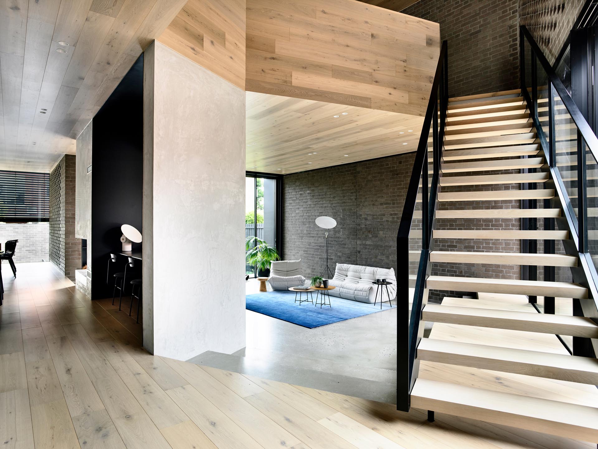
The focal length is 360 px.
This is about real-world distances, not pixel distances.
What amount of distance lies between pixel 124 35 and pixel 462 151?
3.59m

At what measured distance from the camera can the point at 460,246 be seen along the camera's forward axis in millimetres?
7070

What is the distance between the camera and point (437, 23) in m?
5.70

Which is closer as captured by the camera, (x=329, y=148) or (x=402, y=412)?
(x=402, y=412)

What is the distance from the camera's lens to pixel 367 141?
22.8 ft

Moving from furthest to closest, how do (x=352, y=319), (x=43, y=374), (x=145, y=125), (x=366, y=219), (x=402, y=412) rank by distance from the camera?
(x=366, y=219) > (x=352, y=319) > (x=145, y=125) > (x=43, y=374) > (x=402, y=412)

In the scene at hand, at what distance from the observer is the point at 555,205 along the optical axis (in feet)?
10.4

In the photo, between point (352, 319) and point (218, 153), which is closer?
point (218, 153)

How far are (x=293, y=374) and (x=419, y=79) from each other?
463 centimetres

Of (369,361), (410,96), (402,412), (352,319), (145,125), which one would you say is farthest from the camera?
(352,319)

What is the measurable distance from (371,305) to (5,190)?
10.5 m

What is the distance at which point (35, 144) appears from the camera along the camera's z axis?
22.3ft

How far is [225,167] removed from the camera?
397cm

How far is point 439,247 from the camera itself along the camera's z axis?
23.3 feet

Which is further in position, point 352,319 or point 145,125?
point 352,319

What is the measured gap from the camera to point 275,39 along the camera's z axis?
14.5ft

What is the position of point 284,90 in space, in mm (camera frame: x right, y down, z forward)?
(-180, -1670, 4484)

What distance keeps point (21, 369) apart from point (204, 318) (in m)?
1.50

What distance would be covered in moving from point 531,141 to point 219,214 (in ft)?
11.5

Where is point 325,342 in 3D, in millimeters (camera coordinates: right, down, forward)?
(398, 1736, 5316)

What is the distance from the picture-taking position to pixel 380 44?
509 cm

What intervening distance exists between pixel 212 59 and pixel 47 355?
3199 millimetres

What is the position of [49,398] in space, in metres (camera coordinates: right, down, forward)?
(-1.60, 1.12, 2.32)
